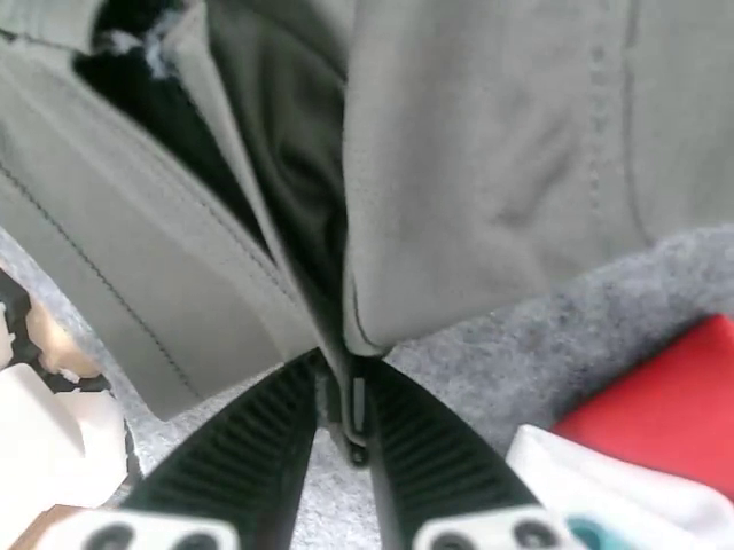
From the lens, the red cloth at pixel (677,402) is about 12 cm away.
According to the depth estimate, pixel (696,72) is 9 cm from the camera.
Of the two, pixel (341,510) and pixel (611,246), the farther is pixel (341,510).
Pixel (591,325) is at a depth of 13 cm.
